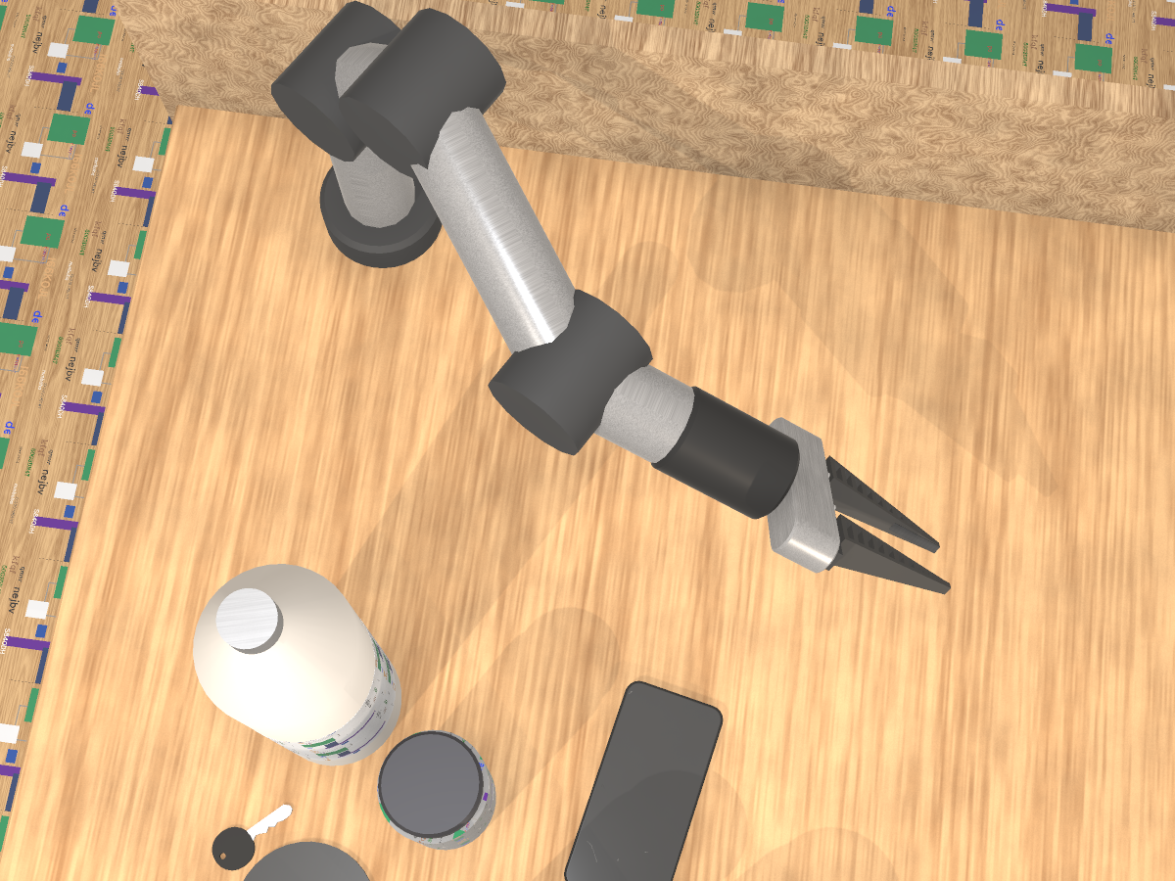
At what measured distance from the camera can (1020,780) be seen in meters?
1.052

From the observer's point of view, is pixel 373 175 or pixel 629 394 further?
pixel 373 175

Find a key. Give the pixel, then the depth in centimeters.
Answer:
(243, 840), 103.1 centimeters

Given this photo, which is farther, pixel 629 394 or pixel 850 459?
pixel 850 459

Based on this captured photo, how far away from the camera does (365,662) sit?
0.873 meters

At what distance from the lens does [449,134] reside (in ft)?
2.916

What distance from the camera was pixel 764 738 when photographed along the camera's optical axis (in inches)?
41.63

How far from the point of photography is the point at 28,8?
7.011 feet

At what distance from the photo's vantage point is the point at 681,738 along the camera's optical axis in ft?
3.440

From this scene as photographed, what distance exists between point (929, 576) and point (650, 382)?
0.217 meters

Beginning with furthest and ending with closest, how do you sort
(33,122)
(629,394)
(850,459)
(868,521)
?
1. (33,122)
2. (850,459)
3. (868,521)
4. (629,394)

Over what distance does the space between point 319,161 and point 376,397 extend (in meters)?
0.193

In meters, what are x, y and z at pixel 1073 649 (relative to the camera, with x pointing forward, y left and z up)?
(1.078, -0.334, -0.144)

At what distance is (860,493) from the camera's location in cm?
99.0

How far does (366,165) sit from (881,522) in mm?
407

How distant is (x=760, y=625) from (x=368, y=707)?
29.2 centimetres

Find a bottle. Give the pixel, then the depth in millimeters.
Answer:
(297,665), 799 millimeters

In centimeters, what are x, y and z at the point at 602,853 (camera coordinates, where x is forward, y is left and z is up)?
(102.7, -1.0, -27.0)

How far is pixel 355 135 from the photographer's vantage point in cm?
95.3
